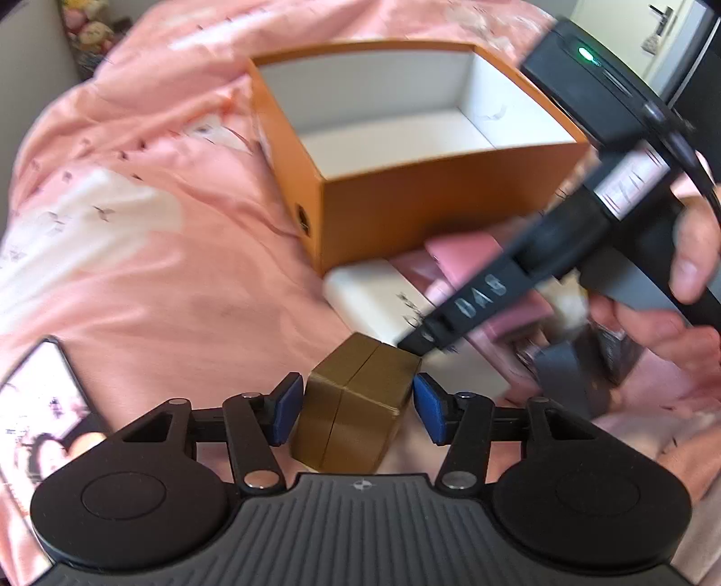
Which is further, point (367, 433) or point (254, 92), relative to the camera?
point (254, 92)

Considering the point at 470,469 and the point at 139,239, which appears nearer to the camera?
the point at 470,469

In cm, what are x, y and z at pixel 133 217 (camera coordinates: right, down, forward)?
(-17.4, -6.5, 20.8)

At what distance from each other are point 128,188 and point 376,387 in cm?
26.1

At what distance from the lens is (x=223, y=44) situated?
1.136 feet

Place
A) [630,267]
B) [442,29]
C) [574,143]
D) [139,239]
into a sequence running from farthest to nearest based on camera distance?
[442,29]
[574,143]
[139,239]
[630,267]

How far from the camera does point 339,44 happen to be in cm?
28.1

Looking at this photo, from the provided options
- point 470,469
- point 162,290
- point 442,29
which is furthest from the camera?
point 442,29

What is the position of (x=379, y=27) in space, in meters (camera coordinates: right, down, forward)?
(0.030, -0.459, 0.424)

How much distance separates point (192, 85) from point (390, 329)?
0.418 m

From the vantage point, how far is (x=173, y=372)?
5.38 inches

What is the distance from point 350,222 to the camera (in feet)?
0.744

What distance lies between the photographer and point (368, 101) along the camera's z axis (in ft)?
1.211

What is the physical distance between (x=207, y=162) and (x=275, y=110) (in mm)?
119

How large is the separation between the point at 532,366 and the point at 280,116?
10.30 inches

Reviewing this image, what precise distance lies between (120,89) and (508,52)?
0.736 m

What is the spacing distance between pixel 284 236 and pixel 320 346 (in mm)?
121

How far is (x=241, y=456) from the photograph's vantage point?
0.219 ft

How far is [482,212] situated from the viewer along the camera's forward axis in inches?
11.56

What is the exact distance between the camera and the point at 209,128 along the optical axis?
33.9 centimetres

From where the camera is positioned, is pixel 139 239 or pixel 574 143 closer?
pixel 139 239

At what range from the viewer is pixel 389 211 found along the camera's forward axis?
23.4 cm

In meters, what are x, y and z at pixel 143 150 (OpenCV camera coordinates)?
(-0.250, -0.174, 0.297)
